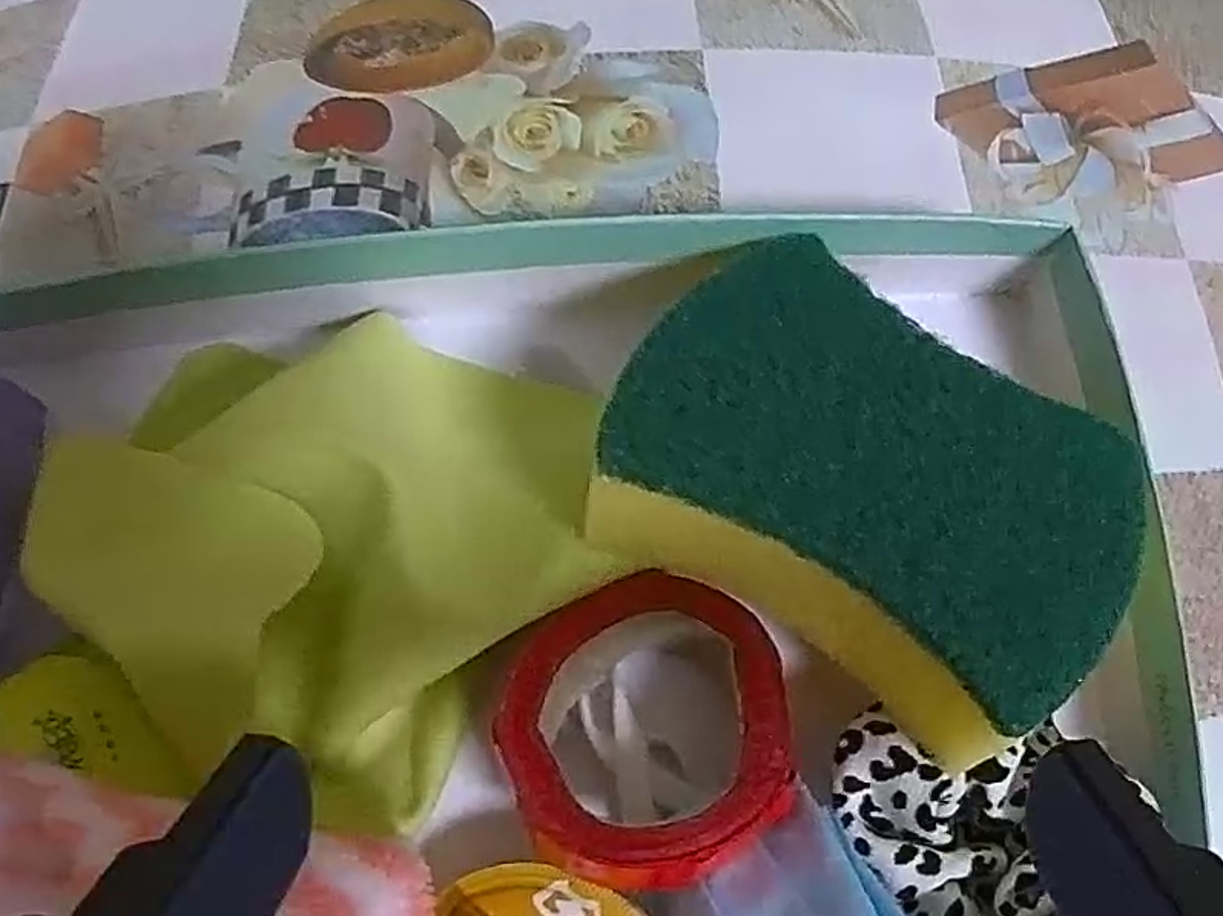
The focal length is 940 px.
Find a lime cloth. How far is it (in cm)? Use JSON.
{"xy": [433, 479], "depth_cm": 17.3}
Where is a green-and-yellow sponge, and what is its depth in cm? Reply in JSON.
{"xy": [946, 528], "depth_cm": 15.2}
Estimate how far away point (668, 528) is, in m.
0.158
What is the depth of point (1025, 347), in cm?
20.8
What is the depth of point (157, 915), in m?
0.071
